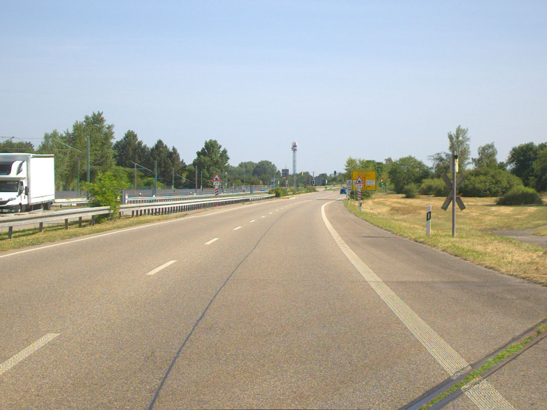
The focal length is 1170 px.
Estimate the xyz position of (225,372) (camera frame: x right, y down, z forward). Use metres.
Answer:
(-0.36, 1.27, 8.88)

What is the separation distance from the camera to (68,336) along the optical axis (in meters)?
10.9

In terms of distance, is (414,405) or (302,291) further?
(302,291)

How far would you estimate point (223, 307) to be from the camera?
1343 cm

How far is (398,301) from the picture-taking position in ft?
46.8

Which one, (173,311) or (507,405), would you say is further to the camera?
(173,311)

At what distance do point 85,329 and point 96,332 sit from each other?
28cm

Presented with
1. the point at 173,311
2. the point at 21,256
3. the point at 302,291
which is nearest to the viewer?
the point at 173,311

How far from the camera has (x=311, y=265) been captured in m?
20.5

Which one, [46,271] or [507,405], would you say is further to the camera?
[46,271]

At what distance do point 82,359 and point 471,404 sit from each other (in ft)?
10.9

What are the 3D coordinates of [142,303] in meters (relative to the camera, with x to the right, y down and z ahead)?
(-1.54, 1.15, 13.76)

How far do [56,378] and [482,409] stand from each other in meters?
3.15

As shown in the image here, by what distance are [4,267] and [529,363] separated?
37.6 ft

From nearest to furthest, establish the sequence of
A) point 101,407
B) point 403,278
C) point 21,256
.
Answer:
point 101,407 < point 403,278 < point 21,256

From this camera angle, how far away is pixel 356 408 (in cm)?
755

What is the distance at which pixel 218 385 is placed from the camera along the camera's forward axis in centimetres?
834

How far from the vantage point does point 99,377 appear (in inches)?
338

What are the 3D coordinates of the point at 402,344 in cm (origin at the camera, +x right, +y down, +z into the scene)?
(117, 125, 1063)

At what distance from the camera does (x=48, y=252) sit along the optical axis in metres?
23.5

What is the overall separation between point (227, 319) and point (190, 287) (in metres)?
3.64

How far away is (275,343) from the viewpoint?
10.5 m

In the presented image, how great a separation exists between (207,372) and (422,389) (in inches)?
64.1
